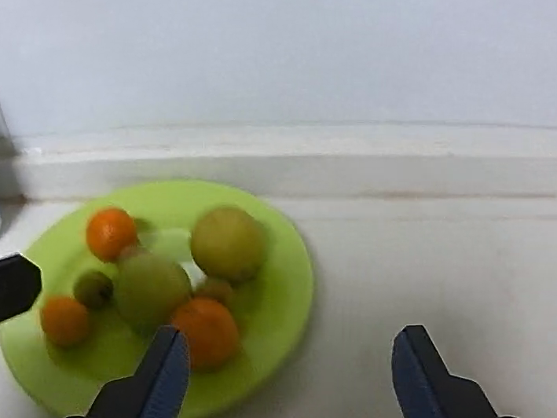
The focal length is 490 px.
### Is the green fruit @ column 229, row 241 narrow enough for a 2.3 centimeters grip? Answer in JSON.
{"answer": false}

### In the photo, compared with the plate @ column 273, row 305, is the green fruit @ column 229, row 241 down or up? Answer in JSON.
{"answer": "up"}

